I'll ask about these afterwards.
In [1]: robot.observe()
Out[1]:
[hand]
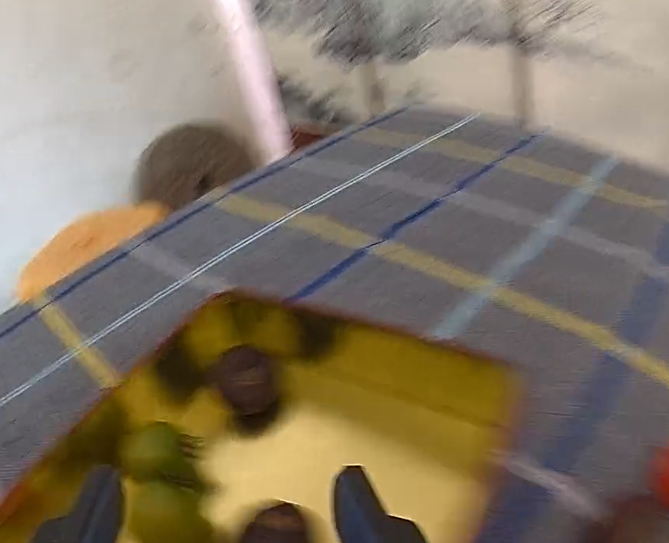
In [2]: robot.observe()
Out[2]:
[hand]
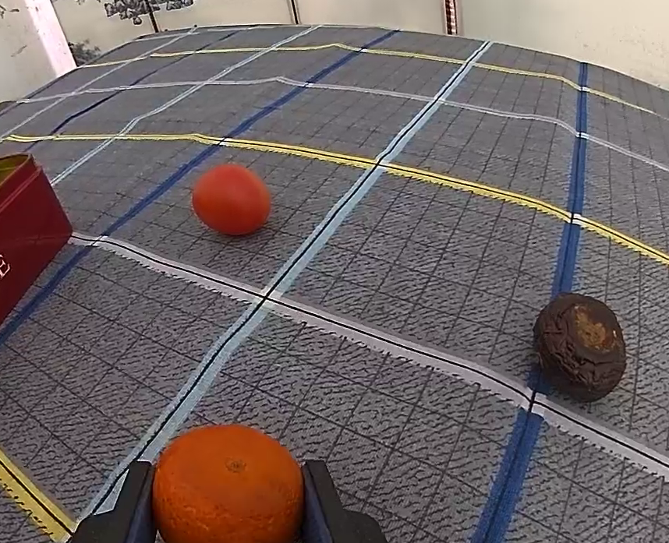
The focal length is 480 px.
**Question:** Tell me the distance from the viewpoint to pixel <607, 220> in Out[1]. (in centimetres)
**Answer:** About 38.1 centimeters

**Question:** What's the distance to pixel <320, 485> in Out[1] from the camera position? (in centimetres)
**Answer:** About 21.4 centimeters

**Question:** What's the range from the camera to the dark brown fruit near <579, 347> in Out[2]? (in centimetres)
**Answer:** About 13.1 centimeters

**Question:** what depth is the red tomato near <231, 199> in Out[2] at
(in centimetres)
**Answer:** About 19.9 centimeters

